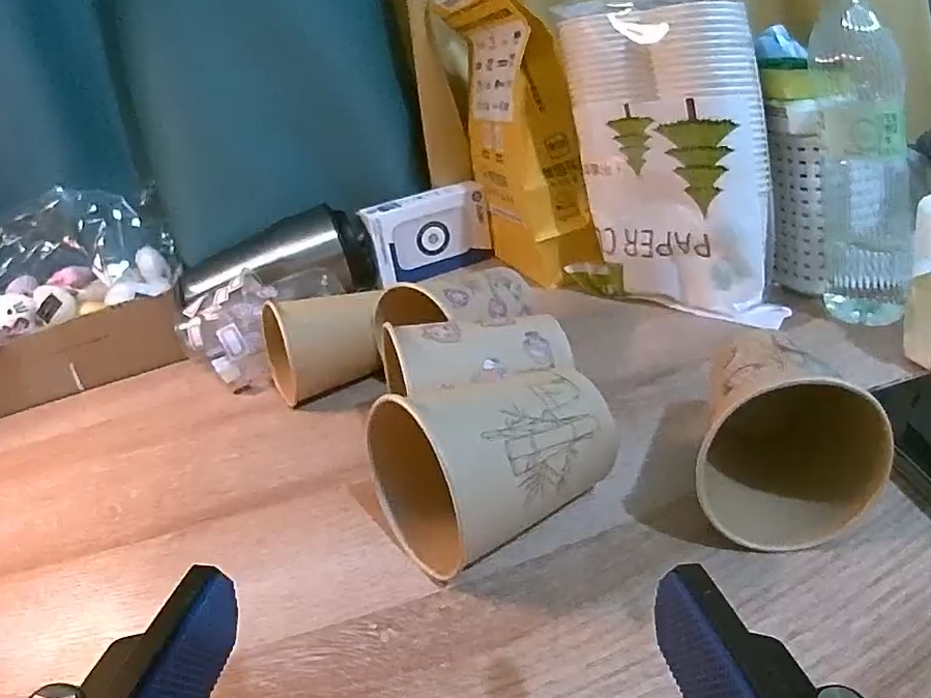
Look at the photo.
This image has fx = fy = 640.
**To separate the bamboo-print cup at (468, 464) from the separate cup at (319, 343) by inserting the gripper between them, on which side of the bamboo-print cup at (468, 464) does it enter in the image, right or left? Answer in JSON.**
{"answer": "left"}

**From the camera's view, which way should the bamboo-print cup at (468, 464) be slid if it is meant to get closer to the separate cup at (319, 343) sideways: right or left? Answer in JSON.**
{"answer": "left"}

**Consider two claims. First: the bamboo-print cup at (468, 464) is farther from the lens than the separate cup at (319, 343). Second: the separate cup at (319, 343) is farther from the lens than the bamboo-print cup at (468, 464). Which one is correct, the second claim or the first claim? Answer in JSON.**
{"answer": "the second claim"}

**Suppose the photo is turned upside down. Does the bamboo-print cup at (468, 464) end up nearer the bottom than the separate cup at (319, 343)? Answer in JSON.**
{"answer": "no"}

